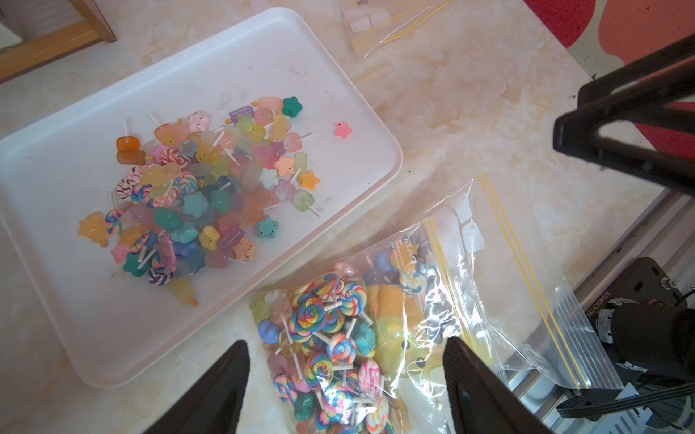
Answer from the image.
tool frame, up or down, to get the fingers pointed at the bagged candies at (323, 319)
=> down
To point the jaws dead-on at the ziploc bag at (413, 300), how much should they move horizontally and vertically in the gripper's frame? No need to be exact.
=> 6 centimeters right, 8 centimeters down
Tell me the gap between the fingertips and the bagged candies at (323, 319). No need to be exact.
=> 12 centimeters
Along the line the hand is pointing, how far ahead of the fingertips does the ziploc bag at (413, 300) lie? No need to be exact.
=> 10 centimeters
